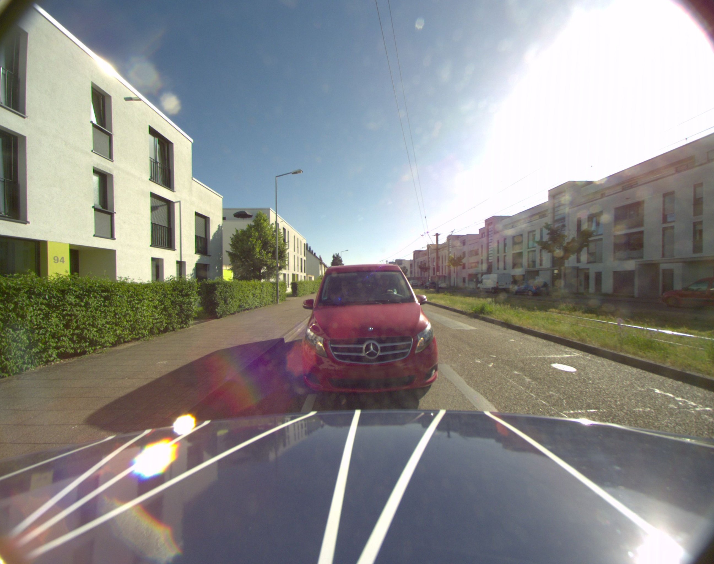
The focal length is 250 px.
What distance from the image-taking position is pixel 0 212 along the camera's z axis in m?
7.18

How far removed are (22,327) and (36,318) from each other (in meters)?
0.21

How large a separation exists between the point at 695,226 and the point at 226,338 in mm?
31806

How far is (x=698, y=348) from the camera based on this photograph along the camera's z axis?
5785 mm

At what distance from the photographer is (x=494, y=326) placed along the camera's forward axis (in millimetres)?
8250

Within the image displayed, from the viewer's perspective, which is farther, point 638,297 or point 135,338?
point 638,297

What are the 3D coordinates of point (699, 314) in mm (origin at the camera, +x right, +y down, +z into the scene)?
(15883, 1380, 11679)

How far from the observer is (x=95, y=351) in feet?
16.6

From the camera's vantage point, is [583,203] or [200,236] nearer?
[200,236]

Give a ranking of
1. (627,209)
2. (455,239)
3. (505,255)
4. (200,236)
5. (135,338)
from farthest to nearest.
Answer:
(455,239), (505,255), (627,209), (200,236), (135,338)

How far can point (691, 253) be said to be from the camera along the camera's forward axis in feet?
62.2

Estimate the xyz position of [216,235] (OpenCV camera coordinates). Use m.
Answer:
(-9.00, -3.09, 15.89)

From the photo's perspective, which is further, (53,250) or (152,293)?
(53,250)

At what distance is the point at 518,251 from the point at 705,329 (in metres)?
34.3

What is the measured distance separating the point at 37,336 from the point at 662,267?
34.7 meters

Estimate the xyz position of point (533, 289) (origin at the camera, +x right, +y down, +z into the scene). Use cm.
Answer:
(1747, 50, 2499)

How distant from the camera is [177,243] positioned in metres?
12.4

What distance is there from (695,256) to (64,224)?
35876 mm

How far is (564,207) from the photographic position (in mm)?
32058

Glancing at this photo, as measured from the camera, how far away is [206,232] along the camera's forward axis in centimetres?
1510

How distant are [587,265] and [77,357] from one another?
125 feet

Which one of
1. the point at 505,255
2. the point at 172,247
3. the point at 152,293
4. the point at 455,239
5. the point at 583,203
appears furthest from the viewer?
the point at 455,239

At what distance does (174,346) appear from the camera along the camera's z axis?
6165mm
